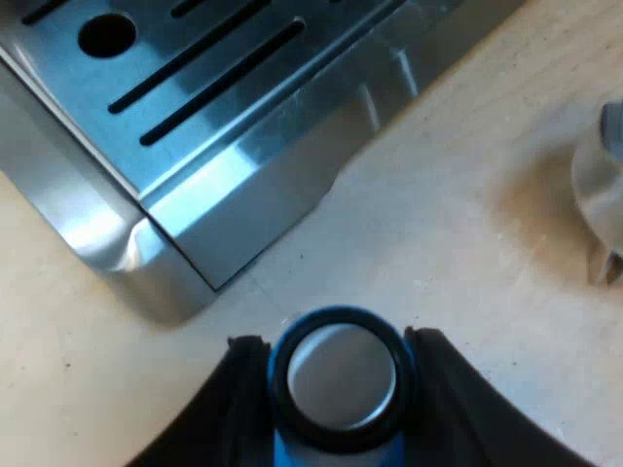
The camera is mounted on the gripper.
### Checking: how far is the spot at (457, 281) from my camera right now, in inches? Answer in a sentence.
The estimated depth of the spot at (457, 281) from the camera is 8.7 in.

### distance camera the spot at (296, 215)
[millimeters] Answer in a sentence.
Measured from the camera, the spot at (296, 215) is 209 mm away.

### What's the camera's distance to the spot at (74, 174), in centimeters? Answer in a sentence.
Relative to the camera, the spot at (74, 174) sits at a depth of 17.6 cm.

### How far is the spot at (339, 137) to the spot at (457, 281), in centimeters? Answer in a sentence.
In the real scene, the spot at (339, 137) and the spot at (457, 281) are separated by 7.0 cm, point to point.

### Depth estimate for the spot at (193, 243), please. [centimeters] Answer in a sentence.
The distance from the camera to the spot at (193, 243) is 17.9 cm.

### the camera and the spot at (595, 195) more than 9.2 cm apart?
Yes

